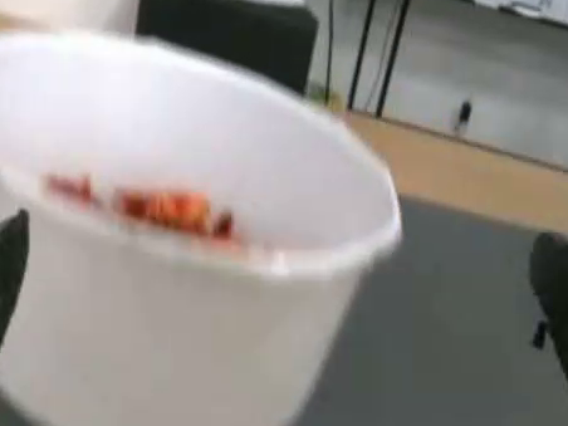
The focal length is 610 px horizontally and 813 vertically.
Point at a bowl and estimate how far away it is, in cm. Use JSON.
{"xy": [163, 250], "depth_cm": 20.8}
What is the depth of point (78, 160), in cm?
38.6
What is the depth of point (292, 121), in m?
0.380
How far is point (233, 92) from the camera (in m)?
0.397
